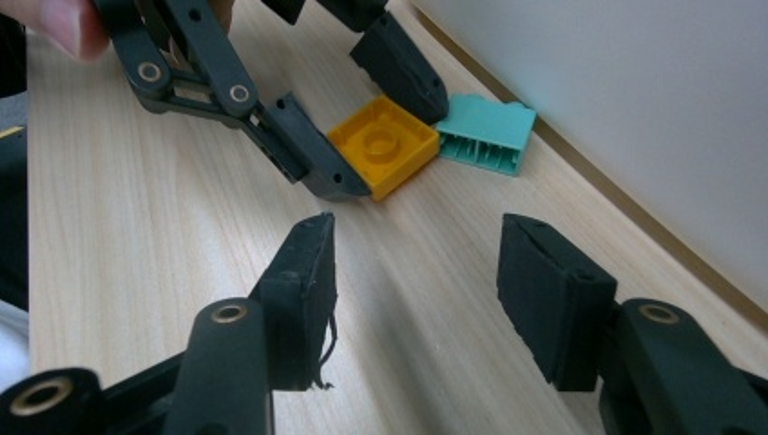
Before I do anything, I need to know how wide the teal brick is. [millimetres] A rough figure will do. Digits only. 31
